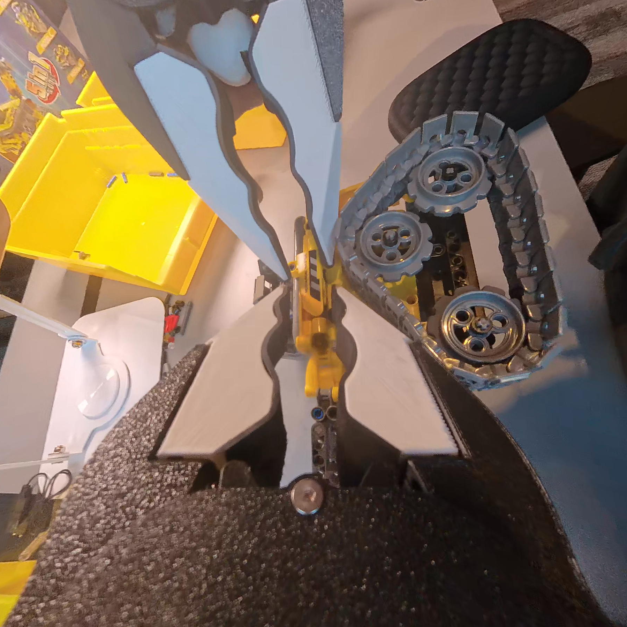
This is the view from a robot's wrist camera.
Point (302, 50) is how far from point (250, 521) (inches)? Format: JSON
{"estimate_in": 5.8}
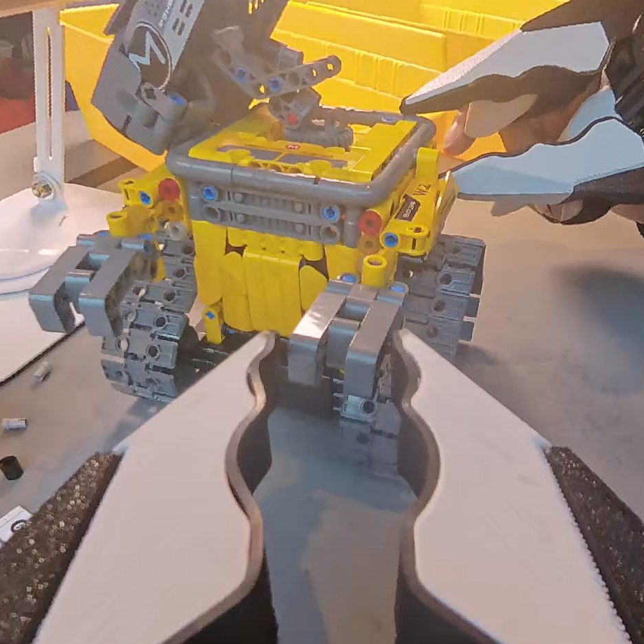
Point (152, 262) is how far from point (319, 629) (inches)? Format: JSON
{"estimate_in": 5.7}
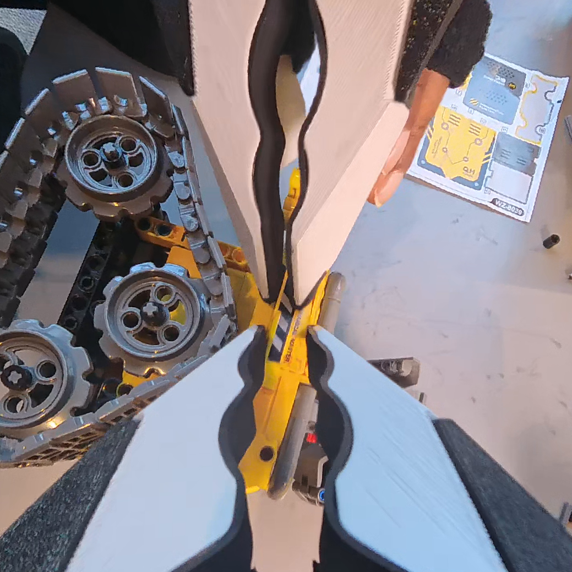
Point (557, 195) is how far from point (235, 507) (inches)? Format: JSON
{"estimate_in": 14.3}
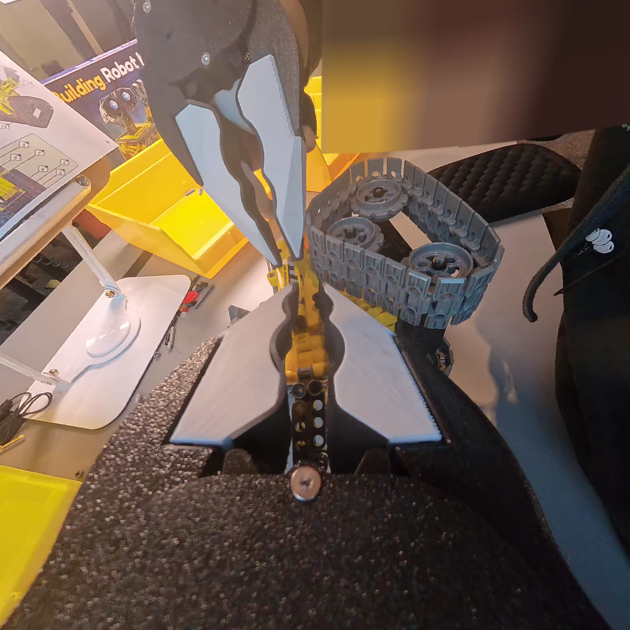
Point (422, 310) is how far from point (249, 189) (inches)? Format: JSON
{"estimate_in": 4.8}
